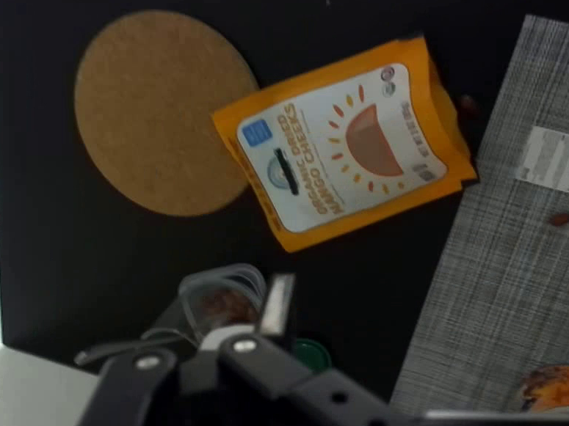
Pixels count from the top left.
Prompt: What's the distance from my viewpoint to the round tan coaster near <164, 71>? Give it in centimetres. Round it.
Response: 46

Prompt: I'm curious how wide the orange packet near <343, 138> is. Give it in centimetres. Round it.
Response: 18

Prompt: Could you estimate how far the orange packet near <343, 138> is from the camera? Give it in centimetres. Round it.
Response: 42

